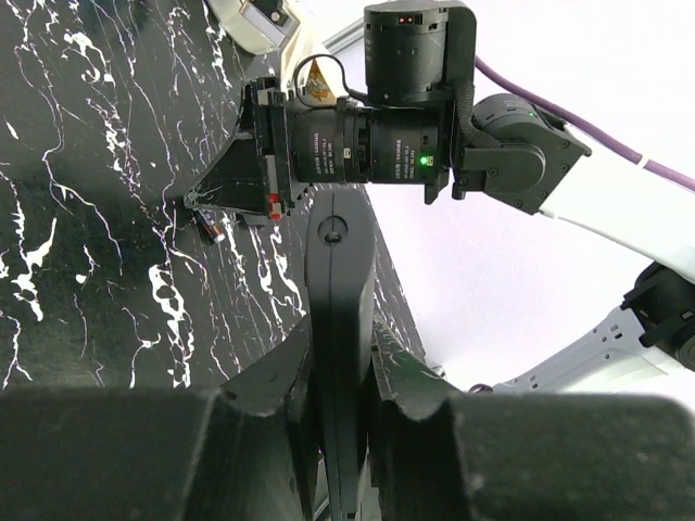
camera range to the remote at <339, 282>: 7.7 centimetres.
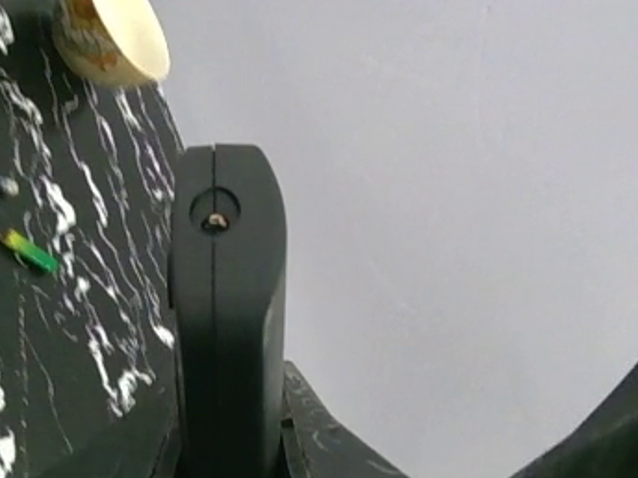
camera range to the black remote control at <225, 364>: 7.7 centimetres.
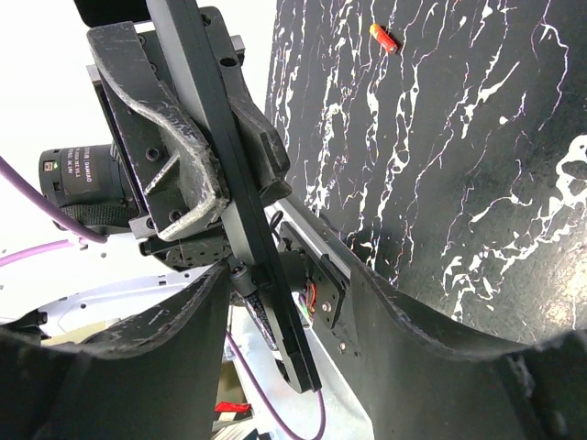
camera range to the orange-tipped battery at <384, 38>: 35.2 centimetres.
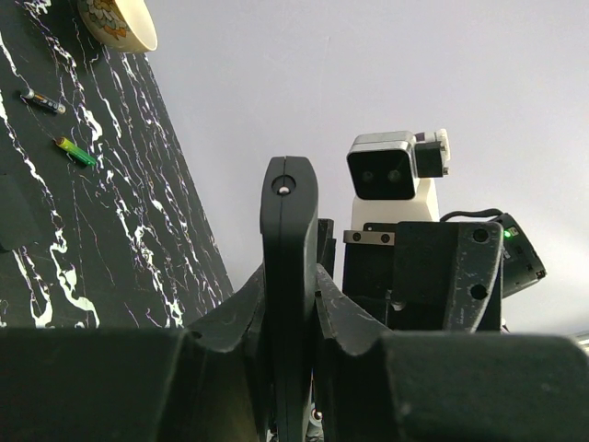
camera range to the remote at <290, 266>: 8.0 centimetres.
